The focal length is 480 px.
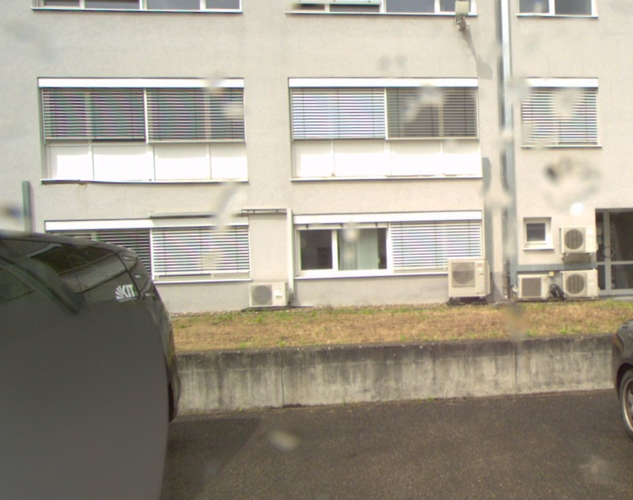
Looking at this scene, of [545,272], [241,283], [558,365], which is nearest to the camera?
[558,365]

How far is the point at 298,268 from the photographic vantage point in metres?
11.5

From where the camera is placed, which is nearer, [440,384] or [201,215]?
[440,384]

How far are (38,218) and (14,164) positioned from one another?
47.6 inches

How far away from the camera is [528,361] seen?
509 cm

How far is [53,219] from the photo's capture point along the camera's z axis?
1246cm

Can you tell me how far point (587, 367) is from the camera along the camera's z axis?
16.1ft

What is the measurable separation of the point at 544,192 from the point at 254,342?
7.10m

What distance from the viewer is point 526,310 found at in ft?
30.7

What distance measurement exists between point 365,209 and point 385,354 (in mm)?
5720

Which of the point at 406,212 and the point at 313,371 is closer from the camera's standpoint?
the point at 313,371

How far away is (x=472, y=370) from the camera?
5.20m

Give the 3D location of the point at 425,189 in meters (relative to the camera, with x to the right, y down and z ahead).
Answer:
(2.50, -1.40, 10.80)

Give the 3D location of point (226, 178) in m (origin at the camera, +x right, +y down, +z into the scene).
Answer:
(-1.80, -1.55, 11.87)

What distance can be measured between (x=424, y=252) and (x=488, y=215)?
1.70 m

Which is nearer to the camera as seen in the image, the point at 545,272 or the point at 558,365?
the point at 558,365

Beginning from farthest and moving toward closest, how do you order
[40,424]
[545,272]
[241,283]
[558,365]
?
[241,283] → [545,272] → [558,365] → [40,424]

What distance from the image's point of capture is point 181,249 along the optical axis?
1193 centimetres

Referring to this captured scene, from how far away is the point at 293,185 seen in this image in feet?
37.3

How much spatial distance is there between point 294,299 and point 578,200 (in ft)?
22.6

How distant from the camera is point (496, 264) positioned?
10.4 meters

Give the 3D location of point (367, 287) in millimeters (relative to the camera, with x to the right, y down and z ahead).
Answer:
(1204, 846, 10981)

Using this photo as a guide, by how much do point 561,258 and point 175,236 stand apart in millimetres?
8748
